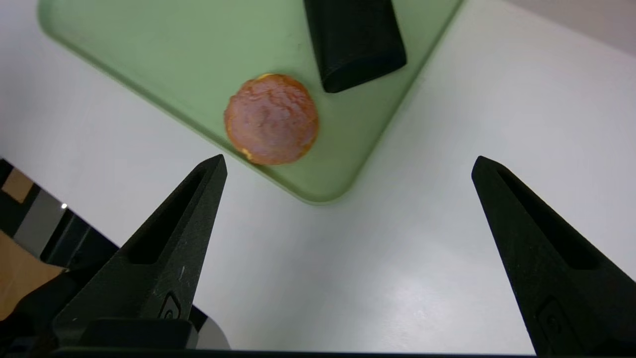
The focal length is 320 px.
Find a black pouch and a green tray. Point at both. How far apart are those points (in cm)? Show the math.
Black pouch: at (356, 39), depth ≈ 24.5 cm
Green tray: at (182, 48), depth ≈ 31.1 cm
Gap across the image ≈ 16.3 cm
Depth gap = 31.1 − 24.5 = 6.6 cm
Distance = √(gap across the image² + depth gap²) = √(16.3² + 6.6²) = 17.6 cm
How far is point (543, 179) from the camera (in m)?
0.252
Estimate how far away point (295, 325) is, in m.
0.284
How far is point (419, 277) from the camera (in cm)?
26.6
